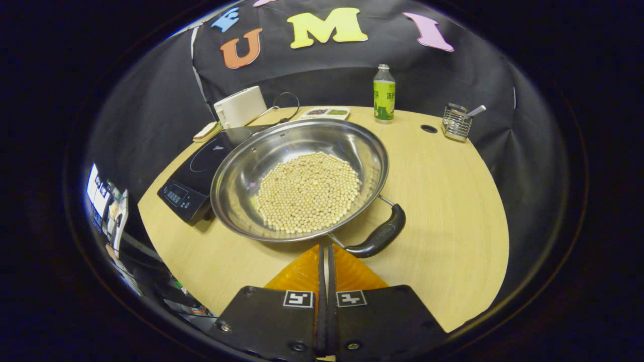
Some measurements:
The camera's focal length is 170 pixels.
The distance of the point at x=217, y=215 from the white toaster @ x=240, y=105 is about 56.8 cm.
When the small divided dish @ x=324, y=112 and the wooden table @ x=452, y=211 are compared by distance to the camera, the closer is the wooden table.
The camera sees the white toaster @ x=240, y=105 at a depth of 51.0 cm.
